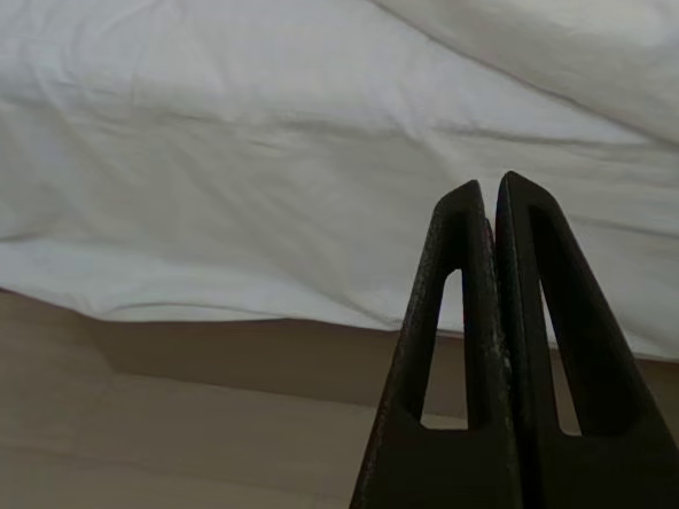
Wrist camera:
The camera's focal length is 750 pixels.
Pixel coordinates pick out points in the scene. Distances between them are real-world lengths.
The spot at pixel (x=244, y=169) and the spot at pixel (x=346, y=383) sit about 0.446 metres from each other.
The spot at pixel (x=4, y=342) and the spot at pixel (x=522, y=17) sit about 0.943 metres from each other.
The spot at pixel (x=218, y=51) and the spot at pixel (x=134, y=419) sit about 0.600 metres from each other.
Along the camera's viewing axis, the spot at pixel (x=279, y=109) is 0.600 metres out.
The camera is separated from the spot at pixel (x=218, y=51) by 0.620 metres.
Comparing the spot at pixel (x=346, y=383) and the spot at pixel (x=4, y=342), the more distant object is the spot at pixel (x=4, y=342).
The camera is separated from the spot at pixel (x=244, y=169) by 0.640 metres.
